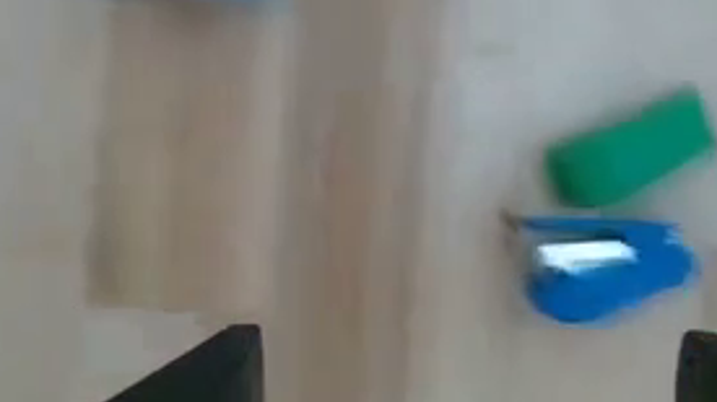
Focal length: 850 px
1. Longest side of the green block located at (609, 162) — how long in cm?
3.9 centimetres
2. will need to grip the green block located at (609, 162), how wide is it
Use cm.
1.6 centimetres
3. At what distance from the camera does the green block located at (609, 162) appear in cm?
19.3 centimetres
